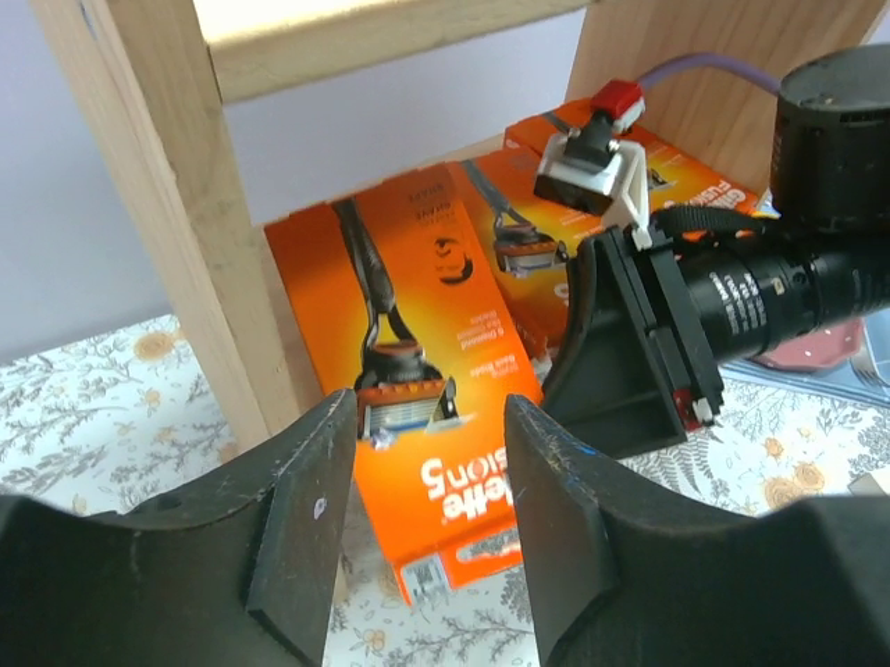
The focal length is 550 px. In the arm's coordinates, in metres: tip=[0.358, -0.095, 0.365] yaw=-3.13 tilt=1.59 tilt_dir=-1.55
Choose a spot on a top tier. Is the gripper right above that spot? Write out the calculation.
Top tier: at (270, 45)
Spot straight below the gripper: (413, 558)
Offset right in the picture ≈ -0.040 m
Offset up in the picture ≈ 0.040 m
Picture right, in the arm's axes = (cos(yaw), sin(yaw)) = (cos(-3.13), sin(-3.13)) = (-1.000, -0.012)
Picture up, in the arm's axes = (-sin(yaw), cos(yaw)) = (0.012, -1.000)
Move = offset right × picture right + offset up × picture up = -0.040 × (-1.000, -0.012) + 0.040 × (0.012, -1.000) = (0.040, -0.040) m
Goal = tip + move = (0.358, -0.095) + (0.040, -0.040) = (0.398, -0.135) m
Distance to move = √(0.040² + (-0.040)²) = 0.057 m
Lined up (within 0.02 m)? 0.057 ≥ 0.02, so no
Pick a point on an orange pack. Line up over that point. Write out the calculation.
Orange pack: at (403, 318)
Spot straight below the gripper: (413, 558)
Offset right in the picture ≈ -0.010 m
Offset up in the picture ≈ 0.095 m
Picture right, in the arm's axes = (cos(yaw), sin(yaw)) = (cos(-3.13), sin(-3.13)) = (-1.000, -0.012)
Picture up, in the arm's axes = (-sin(yaw), cos(yaw)) = (0.012, -1.000)
Move = offset right × picture right + offset up × picture up = -0.010 × (-1.000, -0.012) + 0.095 × (0.012, -1.000) = (0.011, -0.095) m
Goal = tip + move = (0.358, -0.095) + (0.011, -0.095) = (0.369, -0.190) m
Distance to move = √(0.011² + (-0.095)²) = 0.096 m
Lined up to begin with (within 0.02 m)? 0.096 ≥ 0.02, so no
